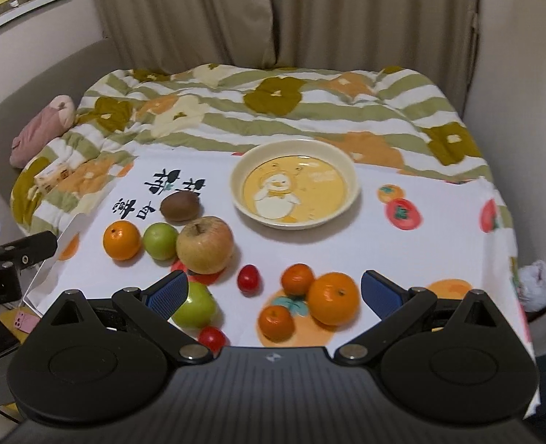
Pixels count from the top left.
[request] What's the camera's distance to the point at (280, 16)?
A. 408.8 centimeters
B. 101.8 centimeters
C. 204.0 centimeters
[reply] B.
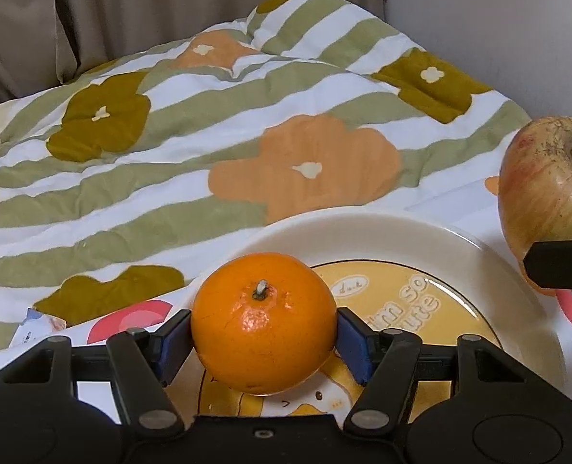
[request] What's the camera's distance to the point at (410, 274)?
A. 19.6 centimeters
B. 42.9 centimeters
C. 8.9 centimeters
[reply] A.
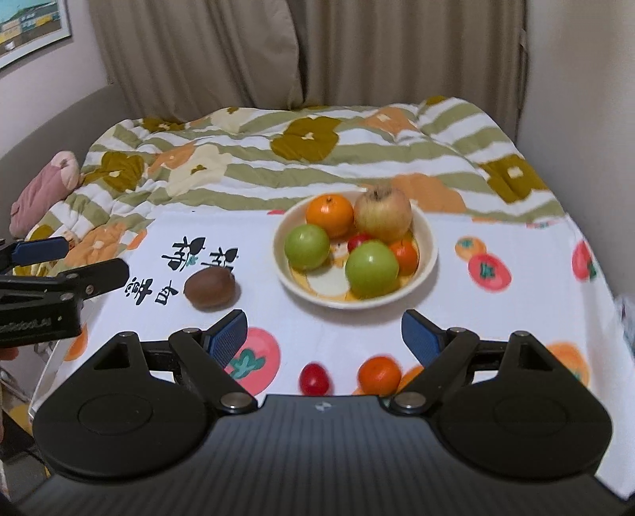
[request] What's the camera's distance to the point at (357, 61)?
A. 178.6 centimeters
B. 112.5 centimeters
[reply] B.
